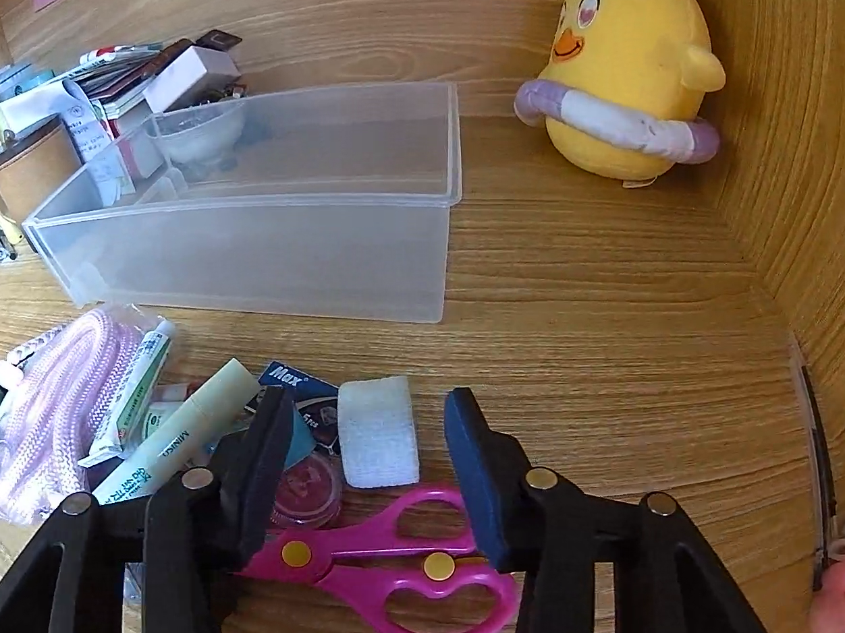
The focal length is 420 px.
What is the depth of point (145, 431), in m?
0.142
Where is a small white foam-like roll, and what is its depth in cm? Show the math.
Position in the image: (378, 444)
Opposite edges: (338, 438), (414, 429)
Span in pixels = √((414 - 338)² + (438 - 429)²) = 77 px
Real span ≈ 2.4 cm
Distance = focal length × real span / span in pixels = 420 × 2.4 / 77 = 13.1 cm
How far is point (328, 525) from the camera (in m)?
0.137
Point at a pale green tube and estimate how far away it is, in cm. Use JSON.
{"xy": [210, 410], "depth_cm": 13.2}
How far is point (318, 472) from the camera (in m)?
0.137
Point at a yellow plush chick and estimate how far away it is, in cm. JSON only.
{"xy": [630, 42], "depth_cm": 18.5}
